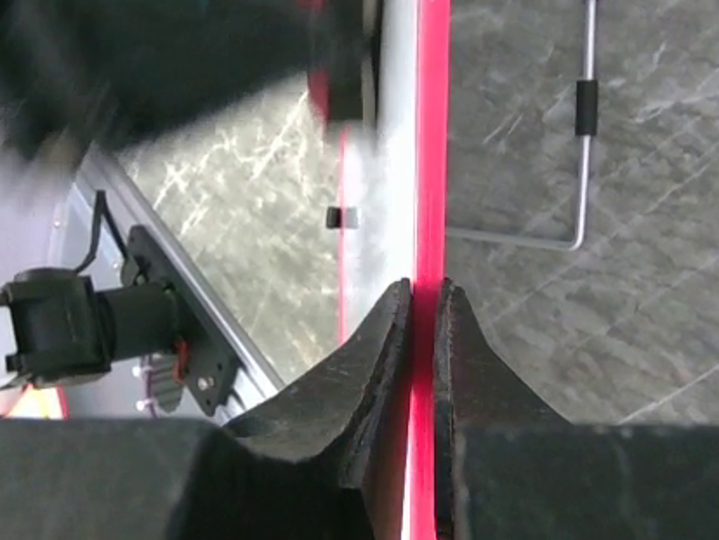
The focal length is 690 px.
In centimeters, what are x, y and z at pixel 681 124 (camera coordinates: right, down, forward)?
(13.9, -6.3, 27.6)

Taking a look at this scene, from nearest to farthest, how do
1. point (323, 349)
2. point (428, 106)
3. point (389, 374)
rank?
point (389, 374)
point (428, 106)
point (323, 349)

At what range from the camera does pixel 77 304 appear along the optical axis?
0.56 m

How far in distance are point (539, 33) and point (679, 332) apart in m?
0.16

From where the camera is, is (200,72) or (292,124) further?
(292,124)

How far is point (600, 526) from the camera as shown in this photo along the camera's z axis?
0.100 ft

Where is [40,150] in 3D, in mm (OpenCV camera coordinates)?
(-83, -32, 190)

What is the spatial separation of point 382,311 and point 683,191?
0.692 feet

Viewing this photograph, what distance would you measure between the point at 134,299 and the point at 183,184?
10.6cm

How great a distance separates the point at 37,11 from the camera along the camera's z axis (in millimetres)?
176

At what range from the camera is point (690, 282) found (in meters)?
0.28

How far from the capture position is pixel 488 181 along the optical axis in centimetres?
36.0

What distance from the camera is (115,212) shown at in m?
0.72

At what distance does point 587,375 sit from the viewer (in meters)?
0.33

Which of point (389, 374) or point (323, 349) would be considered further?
point (323, 349)

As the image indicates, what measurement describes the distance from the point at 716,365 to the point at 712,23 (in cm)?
14.5

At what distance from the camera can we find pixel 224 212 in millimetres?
571

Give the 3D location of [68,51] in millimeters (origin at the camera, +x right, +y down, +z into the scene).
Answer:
(-75, -57, 183)

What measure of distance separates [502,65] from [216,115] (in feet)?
0.62

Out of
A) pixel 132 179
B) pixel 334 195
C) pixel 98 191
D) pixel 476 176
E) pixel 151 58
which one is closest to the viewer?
pixel 151 58

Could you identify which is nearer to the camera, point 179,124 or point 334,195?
point 179,124

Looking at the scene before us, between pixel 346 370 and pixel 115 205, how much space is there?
26.62 inches

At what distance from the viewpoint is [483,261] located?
37.0 centimetres
